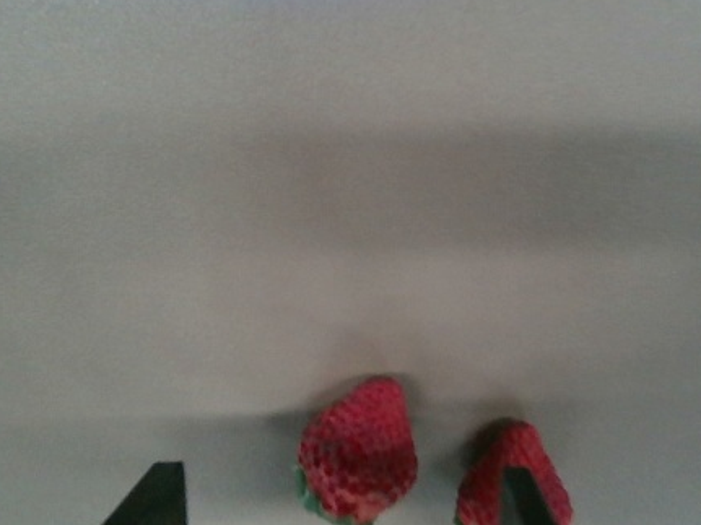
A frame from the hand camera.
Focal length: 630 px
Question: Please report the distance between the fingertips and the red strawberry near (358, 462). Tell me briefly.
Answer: Measured from the fingertips, the red strawberry near (358, 462) is 0.7 centimeters away.

